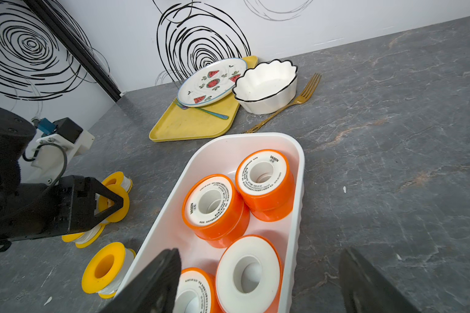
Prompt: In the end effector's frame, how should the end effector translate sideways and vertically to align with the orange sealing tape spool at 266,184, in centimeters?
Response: 0.6 right and 6.0 down

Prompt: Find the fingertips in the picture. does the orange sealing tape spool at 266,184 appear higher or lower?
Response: higher

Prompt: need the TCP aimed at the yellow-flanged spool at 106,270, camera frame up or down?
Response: down

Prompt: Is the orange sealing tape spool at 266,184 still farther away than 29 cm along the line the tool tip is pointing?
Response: no

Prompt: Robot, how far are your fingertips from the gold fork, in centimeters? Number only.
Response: 34.8

